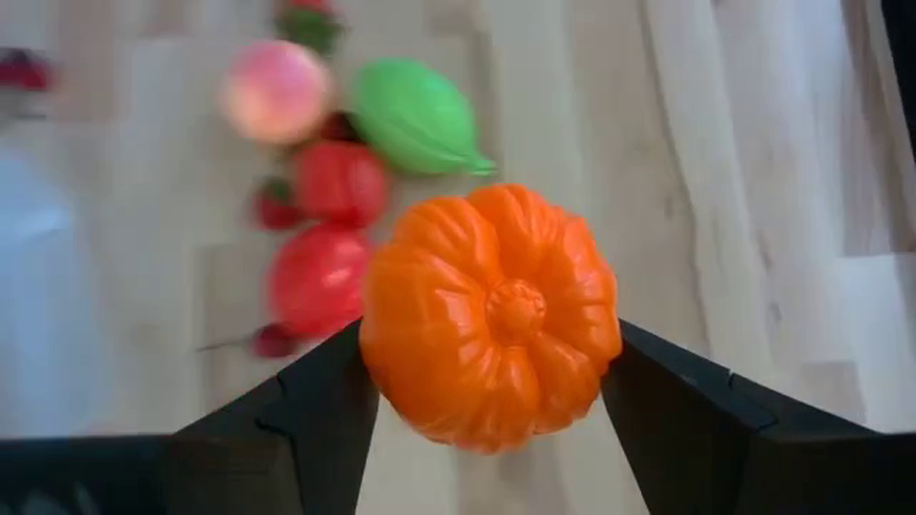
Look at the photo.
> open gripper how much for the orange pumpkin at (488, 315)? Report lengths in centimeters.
5.0 centimeters
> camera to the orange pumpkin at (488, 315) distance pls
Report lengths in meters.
0.086 meters
